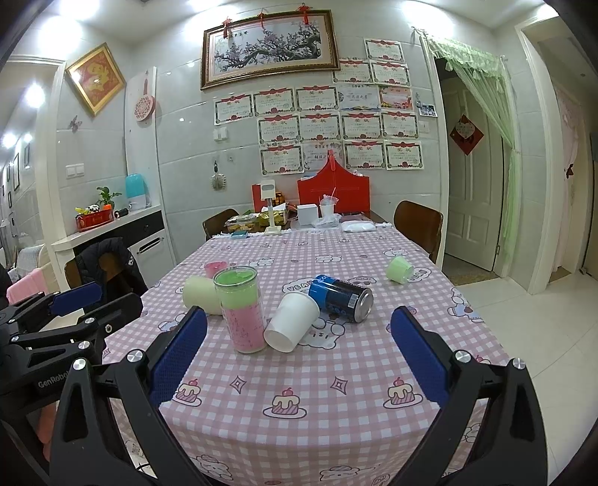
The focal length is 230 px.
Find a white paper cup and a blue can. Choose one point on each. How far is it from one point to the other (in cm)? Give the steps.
White paper cup: pixel (298, 311), depth ≈ 36.0 cm
Blue can: pixel (351, 301), depth ≈ 37.9 cm
Offset across the image ≈ 9.2 cm
Depth offset = 37.9 - 36.0 = 1.9 cm
Distance = √(offset across the image² + depth offset²) = √(9.2² + 1.9²) = 9.4 cm
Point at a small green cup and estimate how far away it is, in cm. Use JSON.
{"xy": [399, 270], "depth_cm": 48.9}
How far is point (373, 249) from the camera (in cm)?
73.8
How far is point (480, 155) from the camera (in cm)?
160.3
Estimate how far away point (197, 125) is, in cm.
137.9
